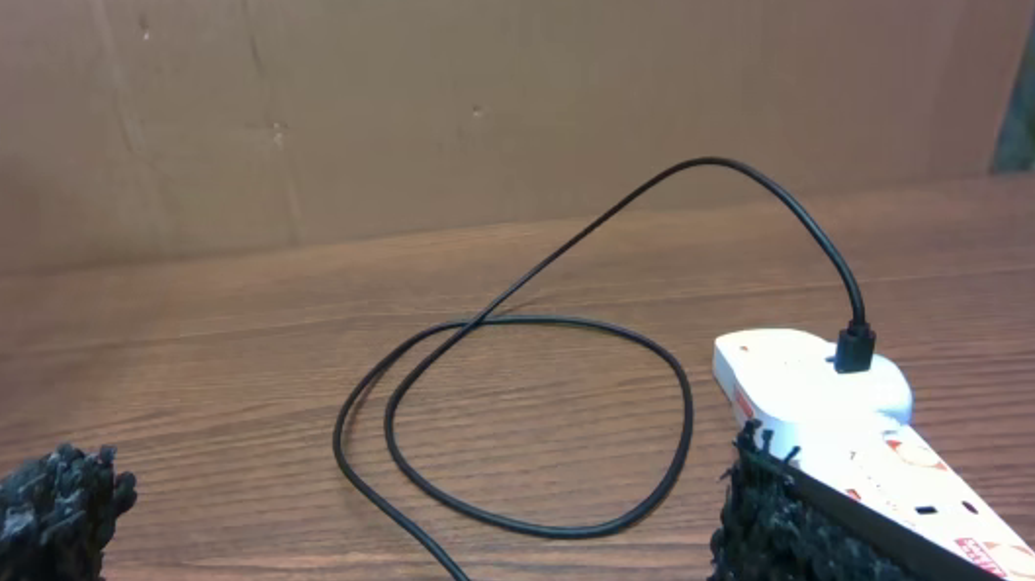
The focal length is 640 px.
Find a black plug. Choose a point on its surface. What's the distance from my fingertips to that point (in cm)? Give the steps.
Where the fingertips would meet: at (423, 482), depth ≈ 9.5 cm
Black plug: at (854, 351), depth ≈ 28.1 cm
Ahead = object depth − fingertip depth = 28.1 − 9.5 = 18.6 cm
Right of the fingertips ≈ 19.2 cm
Down from the fingertips ≈ 1.1 cm
Distance = √(ahead² + right² + down²) = √(18.6² + 19.2² + 1.1²) = 26.8 cm
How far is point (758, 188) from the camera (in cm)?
59.6
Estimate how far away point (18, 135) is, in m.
0.623
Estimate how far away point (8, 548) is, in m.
0.071
